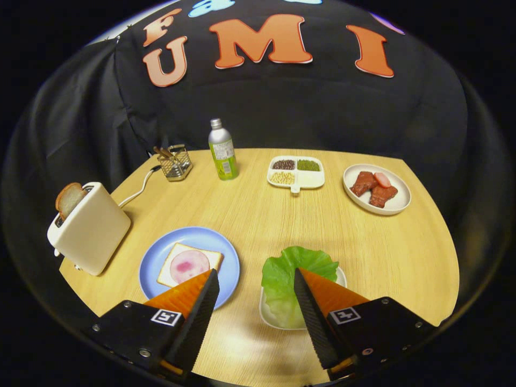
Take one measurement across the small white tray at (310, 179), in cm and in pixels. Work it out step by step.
Real size ≈ 16.1 cm
Edges: (267, 173), (324, 176)
Size in the image = sqrt((324 - 267)^2 + (176 - 173)^2) = 57 px
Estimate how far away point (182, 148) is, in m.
0.54
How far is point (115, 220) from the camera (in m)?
0.34
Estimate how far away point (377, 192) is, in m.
0.37
